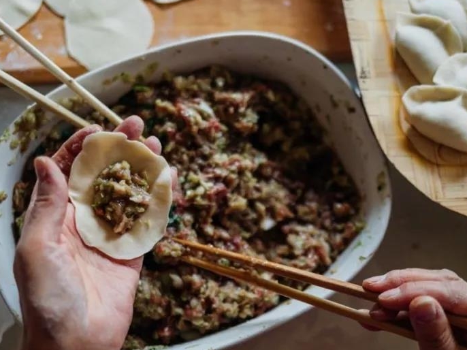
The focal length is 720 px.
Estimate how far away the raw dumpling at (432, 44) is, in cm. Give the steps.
Opposite edges: (428, 15), (428, 84)
Actual size ≈ 5.4 cm
Size in pixels = 84 − 15 = 69 px
Depth = focal length × actual size / size in pixels = 720 × 5.4 / 69 = 56.3 cm
